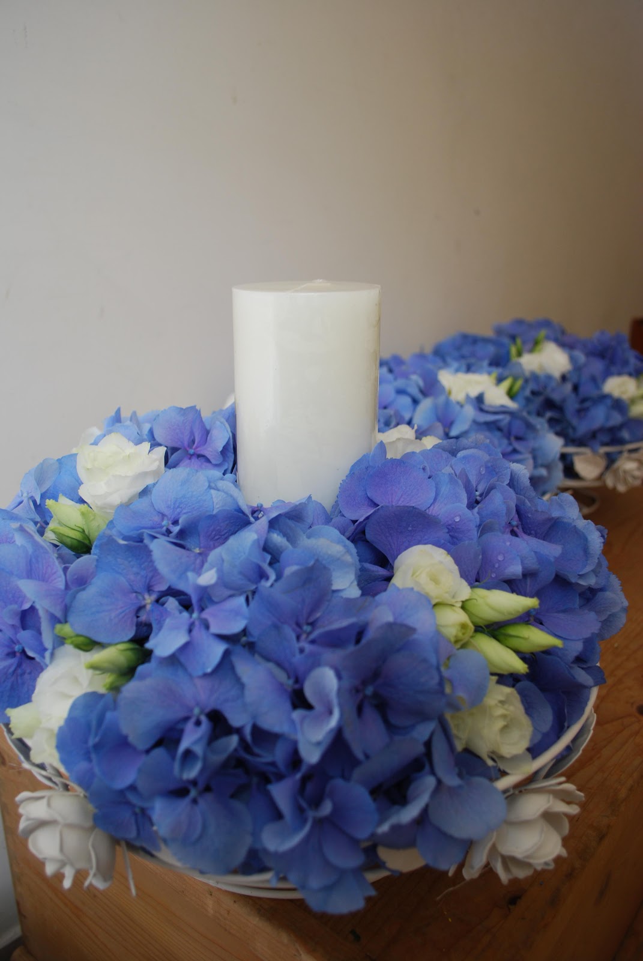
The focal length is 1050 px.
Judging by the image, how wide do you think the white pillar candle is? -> 6.7 cm.
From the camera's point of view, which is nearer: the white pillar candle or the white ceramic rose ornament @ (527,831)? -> The white ceramic rose ornament.
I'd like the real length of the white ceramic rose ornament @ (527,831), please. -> 5.6 cm.
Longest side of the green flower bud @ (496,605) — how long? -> 3.2 cm.
